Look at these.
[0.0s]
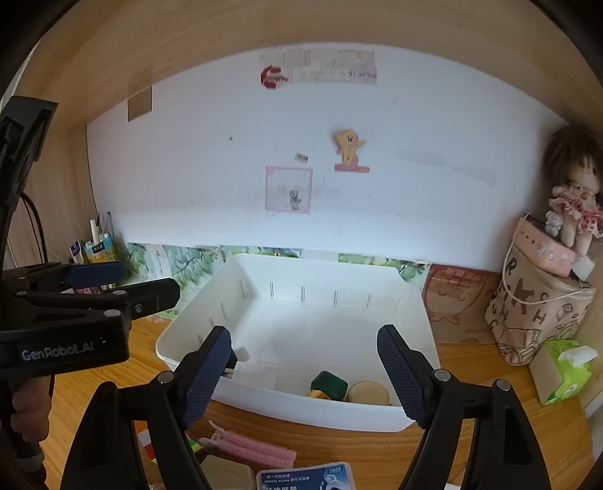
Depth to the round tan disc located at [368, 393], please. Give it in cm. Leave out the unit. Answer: 24.5
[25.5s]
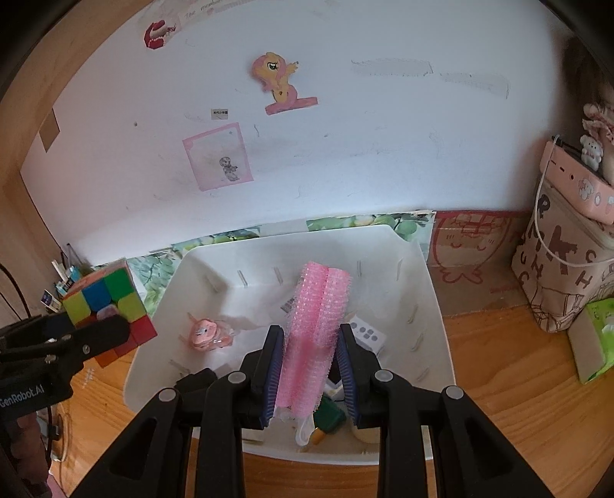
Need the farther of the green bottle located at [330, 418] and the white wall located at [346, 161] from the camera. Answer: white wall
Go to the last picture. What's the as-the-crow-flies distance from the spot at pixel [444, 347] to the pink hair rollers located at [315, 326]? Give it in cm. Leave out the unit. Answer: 11.6
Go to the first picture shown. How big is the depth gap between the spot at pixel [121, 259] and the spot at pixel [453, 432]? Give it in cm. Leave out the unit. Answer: 44.7
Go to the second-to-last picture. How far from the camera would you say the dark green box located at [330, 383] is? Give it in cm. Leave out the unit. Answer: 23.9
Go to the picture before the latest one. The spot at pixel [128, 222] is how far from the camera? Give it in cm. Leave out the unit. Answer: 42.7
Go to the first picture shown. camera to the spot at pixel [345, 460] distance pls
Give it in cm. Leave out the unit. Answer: 18.4
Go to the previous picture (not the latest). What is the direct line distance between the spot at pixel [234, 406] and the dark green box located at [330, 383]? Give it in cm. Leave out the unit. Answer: 12.0
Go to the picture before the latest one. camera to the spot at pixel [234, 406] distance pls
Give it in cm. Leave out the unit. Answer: 23.8
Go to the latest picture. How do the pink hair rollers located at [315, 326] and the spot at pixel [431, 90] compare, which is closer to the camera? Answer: pink hair rollers located at [315, 326]
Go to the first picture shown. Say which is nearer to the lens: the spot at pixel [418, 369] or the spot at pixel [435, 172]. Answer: spot at pixel [418, 369]
